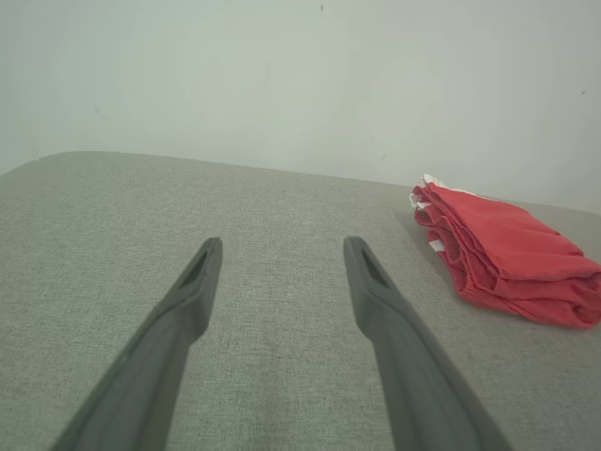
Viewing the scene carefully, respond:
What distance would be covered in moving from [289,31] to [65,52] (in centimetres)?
41.8

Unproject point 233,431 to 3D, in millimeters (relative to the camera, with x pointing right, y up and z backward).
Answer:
(-37, -115, -160)

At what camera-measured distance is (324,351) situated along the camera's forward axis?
20.7 cm

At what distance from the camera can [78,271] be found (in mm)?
226

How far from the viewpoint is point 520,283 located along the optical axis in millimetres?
244

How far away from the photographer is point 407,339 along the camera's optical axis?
69 millimetres

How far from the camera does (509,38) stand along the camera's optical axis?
1.922 feet

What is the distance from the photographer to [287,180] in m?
0.438

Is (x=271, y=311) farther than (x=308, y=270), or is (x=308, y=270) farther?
(x=308, y=270)

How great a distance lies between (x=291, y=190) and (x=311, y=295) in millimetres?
196

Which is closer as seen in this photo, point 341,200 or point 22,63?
point 341,200

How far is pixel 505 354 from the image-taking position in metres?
0.233

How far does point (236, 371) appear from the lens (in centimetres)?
18.5

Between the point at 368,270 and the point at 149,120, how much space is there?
2.127 ft

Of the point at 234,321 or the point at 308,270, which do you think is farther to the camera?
the point at 308,270

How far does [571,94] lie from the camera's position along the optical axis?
64.6cm

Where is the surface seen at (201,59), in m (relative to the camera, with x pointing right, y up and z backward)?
(-0.184, 0.310, -0.560)

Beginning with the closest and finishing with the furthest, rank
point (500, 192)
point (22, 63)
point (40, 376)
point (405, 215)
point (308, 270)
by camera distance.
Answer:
point (40, 376) → point (308, 270) → point (405, 215) → point (22, 63) → point (500, 192)

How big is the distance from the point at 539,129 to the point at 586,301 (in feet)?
1.894

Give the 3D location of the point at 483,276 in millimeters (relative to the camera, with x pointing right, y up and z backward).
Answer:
(154, -43, -259)

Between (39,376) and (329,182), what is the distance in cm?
39.4

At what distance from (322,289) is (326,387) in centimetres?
8.1

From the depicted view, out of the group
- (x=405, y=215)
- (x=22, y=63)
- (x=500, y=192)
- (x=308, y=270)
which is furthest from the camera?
(x=500, y=192)
